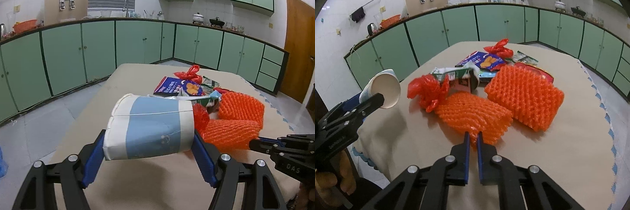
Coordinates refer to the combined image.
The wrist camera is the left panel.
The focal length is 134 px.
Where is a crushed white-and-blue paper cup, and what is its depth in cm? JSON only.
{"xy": [149, 127], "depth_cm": 10.5}
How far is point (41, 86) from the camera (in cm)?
98.3
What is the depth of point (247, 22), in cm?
168.1
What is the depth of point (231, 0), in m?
1.46
